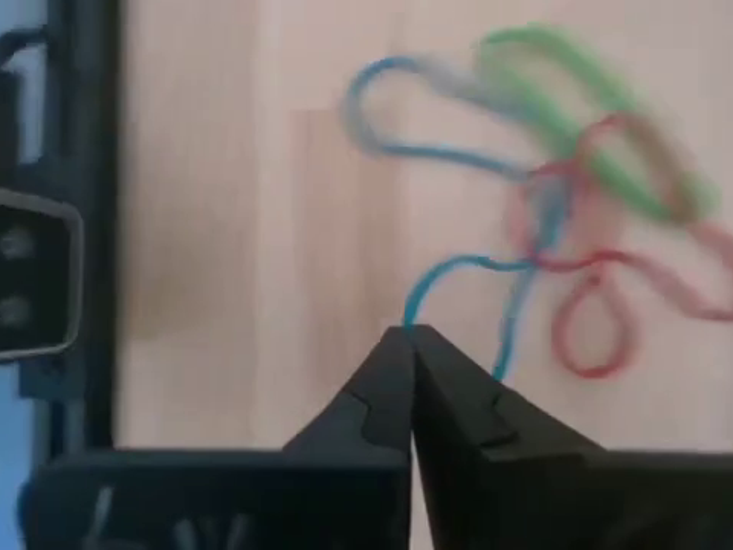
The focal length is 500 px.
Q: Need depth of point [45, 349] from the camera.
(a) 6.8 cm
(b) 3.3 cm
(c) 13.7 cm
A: c
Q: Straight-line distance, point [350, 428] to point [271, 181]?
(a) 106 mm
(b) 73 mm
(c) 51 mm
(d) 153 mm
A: a
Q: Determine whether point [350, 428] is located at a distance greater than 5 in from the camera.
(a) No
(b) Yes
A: a
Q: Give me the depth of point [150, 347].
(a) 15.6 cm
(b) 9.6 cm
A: a
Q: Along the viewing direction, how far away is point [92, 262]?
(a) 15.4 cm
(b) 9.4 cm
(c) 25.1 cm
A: a
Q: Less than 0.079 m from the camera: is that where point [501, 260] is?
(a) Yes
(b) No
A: b
